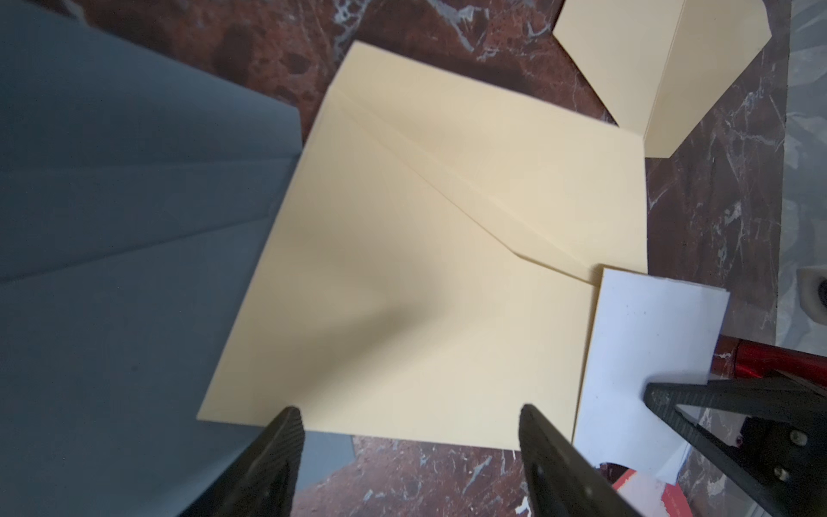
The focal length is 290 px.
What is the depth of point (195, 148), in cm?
8.7
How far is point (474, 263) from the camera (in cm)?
13.4
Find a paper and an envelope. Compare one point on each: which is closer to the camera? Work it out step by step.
Paper: pixel (659, 318), depth ≈ 18.6 cm
Envelope: pixel (415, 318), depth ≈ 12.2 cm
Depths: 12.2 < 18.6
Closer to the camera: envelope
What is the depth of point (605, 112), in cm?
18.8
